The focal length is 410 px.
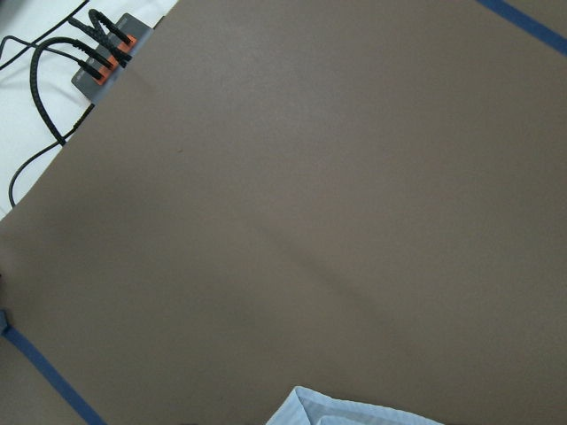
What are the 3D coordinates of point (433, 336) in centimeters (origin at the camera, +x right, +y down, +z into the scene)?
(9.4, 8.0, 25.9)

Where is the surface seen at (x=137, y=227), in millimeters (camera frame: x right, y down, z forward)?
(-108, 12, 302)

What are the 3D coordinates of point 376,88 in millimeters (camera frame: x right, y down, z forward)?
(64, -86, 287)

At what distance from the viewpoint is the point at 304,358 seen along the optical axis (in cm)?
27.2

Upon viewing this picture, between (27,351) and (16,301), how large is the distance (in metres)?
0.04

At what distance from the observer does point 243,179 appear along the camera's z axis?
11.59 inches

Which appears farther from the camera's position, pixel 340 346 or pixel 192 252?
pixel 192 252

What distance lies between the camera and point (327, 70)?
295mm

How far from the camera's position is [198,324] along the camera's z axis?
0.28 metres

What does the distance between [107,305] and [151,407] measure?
3.08 inches

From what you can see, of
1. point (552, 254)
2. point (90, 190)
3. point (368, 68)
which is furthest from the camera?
point (90, 190)

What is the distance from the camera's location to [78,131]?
0.32 m

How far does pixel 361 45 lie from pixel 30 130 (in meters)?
0.36

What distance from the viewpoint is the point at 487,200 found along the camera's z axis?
264 millimetres

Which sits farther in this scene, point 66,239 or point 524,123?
point 66,239

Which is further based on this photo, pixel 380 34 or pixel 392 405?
pixel 380 34

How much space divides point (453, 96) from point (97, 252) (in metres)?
0.28

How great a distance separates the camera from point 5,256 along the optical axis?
315 mm

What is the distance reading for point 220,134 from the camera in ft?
0.99

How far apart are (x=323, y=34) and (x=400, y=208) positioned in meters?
0.14

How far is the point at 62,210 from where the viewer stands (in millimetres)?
313

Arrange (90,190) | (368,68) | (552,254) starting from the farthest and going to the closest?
1. (90,190)
2. (368,68)
3. (552,254)

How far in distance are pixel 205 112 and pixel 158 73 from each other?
0.169 feet
